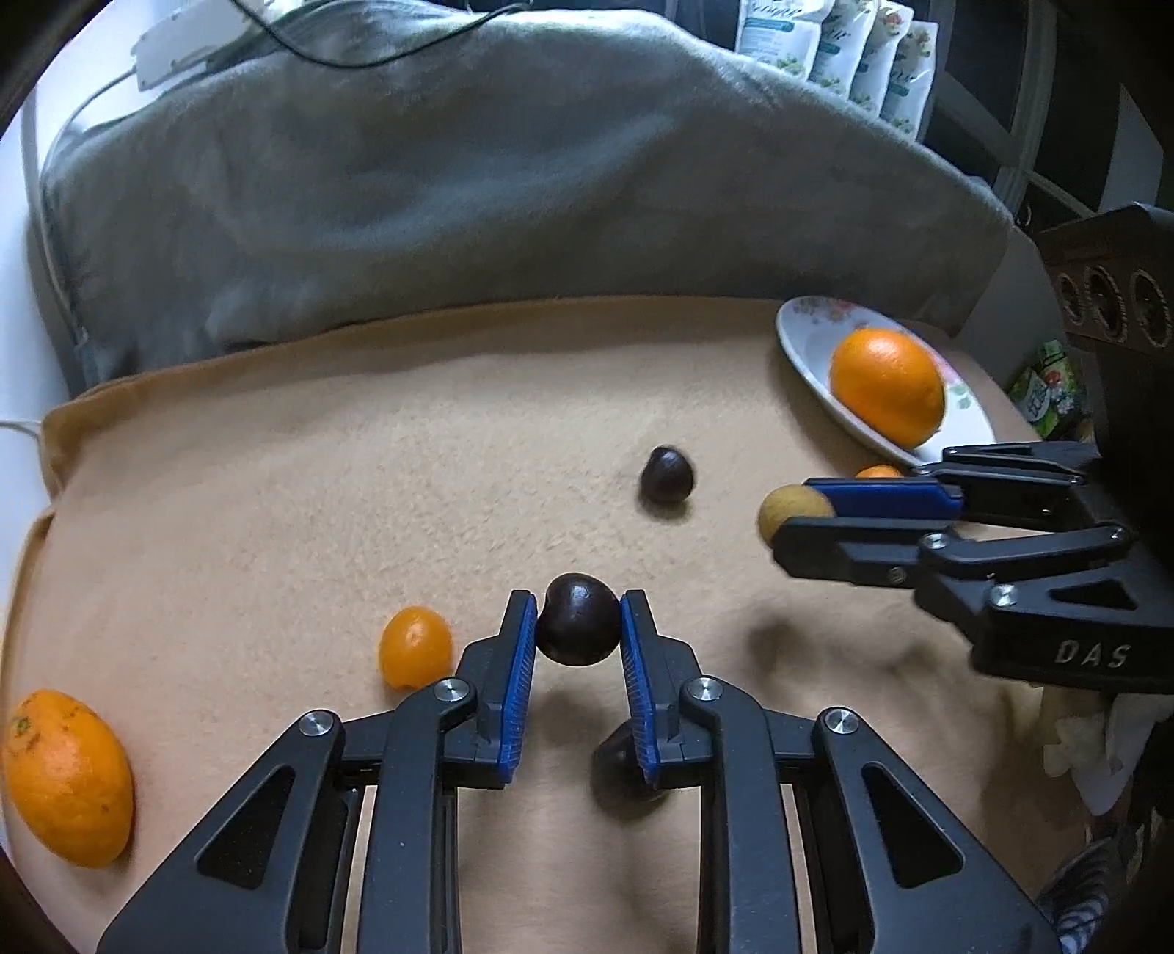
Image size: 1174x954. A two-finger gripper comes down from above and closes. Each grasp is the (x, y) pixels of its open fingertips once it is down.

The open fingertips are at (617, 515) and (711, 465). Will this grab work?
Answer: Yes

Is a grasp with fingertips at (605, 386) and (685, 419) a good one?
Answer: No

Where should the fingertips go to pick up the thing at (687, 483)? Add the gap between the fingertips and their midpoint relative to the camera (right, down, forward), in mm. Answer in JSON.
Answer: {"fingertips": [[619, 465], [715, 503]], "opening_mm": 44, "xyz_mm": [37, -1, 188]}

